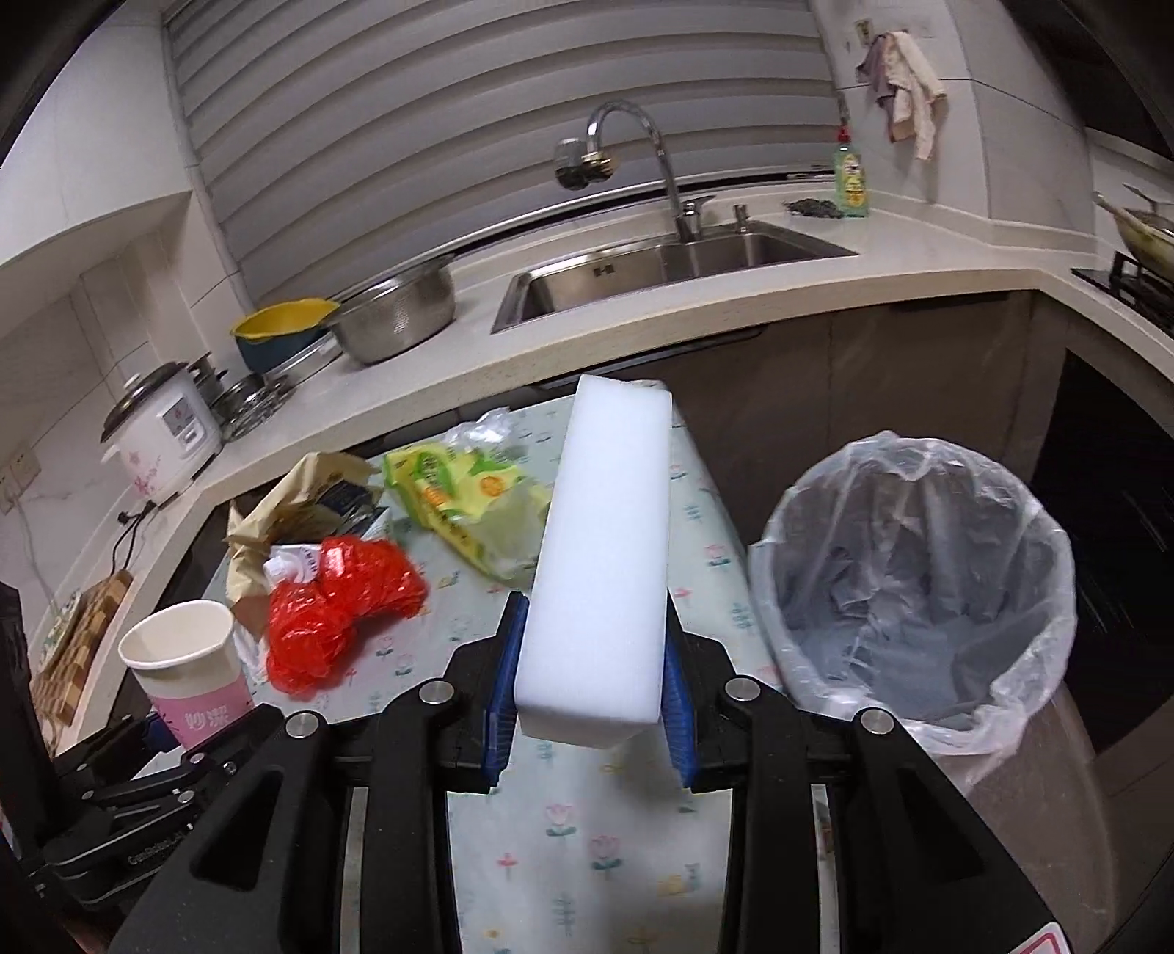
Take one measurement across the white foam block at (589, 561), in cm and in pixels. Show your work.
Physical size ≈ 2.9 cm
Endpoints: (539, 559), (667, 566)
Size in pixels = √((667 − 539)² + (566 − 559)²) = 128 px
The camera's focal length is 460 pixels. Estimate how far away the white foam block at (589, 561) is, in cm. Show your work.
Depth = focal length × physical size ÷ size in pixels = 460 × 2.9 ÷ 128 = 10.4 cm
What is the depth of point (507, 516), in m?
0.30
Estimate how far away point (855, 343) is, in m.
0.53
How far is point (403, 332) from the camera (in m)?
0.67
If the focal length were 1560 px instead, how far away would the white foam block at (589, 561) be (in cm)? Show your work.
Depth = focal length × physical size ÷ size in pixels = 1560 × 2.9 ÷ 128 = 35.3 cm
